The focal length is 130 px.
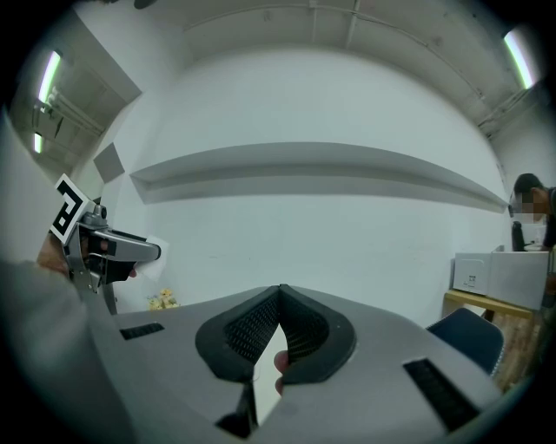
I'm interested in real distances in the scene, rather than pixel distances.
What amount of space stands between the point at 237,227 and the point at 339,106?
2.408ft

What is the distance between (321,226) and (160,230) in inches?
33.44

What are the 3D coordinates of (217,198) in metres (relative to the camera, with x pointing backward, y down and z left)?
(-0.591, -0.115, 0.295)

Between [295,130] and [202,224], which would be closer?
[295,130]

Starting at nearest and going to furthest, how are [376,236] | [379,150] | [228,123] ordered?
[379,150]
[228,123]
[376,236]

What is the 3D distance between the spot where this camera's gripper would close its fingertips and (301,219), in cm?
46.1

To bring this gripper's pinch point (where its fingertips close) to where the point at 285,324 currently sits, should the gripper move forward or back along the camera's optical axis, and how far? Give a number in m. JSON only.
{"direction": "back", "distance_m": 0.018}

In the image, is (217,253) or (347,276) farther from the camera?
(217,253)

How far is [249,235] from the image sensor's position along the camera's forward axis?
556mm

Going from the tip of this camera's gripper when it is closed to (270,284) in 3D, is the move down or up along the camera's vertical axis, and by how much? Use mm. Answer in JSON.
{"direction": "down", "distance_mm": 208}

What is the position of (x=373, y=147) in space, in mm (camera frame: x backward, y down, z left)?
(-415, -296, -373)

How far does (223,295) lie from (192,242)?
292 mm

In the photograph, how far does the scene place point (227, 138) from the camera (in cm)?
45.6

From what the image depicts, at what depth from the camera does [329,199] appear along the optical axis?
557 mm

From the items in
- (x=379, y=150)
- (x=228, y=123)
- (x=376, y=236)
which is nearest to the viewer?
(x=379, y=150)

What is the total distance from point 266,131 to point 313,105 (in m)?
0.265

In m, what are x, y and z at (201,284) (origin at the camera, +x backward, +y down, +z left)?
(-0.535, 0.298, 0.365)

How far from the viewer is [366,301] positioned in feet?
1.566

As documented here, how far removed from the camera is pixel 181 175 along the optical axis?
0.624 meters

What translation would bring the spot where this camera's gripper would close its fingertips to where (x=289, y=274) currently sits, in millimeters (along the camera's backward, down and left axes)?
(-415, 165, -51)

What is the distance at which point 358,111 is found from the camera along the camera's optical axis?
449 mm

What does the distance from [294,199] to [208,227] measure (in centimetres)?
41.4

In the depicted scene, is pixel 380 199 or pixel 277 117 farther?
pixel 380 199

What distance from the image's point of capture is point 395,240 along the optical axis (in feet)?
1.665

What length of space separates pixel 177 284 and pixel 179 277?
3.8 cm

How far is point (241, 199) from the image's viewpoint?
582mm

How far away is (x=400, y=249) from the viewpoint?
1.636 feet
